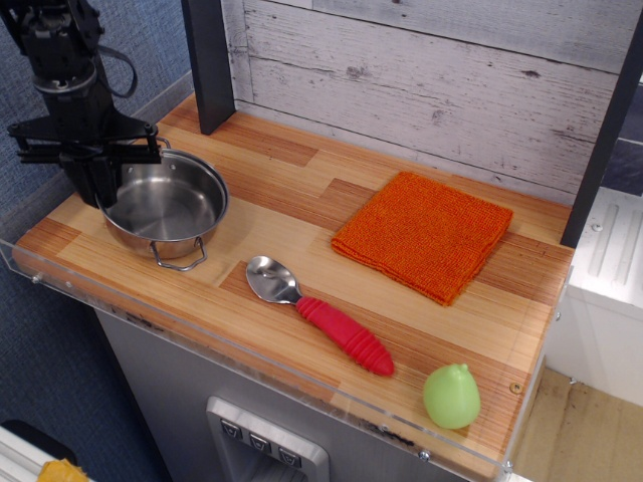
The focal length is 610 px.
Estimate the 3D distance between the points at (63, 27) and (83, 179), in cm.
11.7
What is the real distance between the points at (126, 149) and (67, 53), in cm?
8.7
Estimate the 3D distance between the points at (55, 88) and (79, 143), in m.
0.047
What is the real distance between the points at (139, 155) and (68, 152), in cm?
4.8
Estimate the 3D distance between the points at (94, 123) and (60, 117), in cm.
2.2
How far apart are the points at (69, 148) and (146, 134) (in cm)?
5.8
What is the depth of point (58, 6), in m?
0.345
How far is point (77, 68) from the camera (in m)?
0.383
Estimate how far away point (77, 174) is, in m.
0.443
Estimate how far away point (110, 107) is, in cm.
44.7
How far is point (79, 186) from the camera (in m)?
0.453
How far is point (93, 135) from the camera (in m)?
0.421
